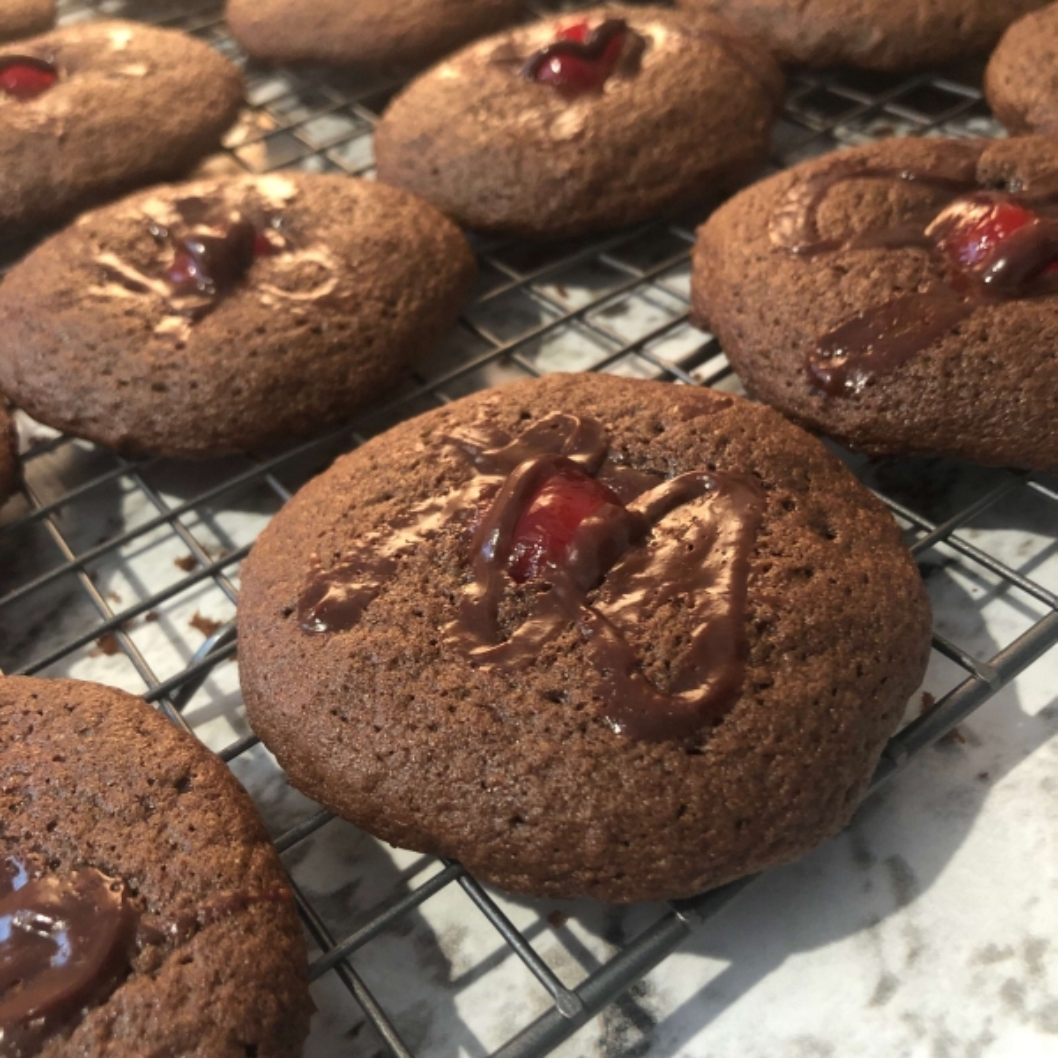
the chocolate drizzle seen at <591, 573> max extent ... 5 cm
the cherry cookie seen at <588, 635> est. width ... 7 cm
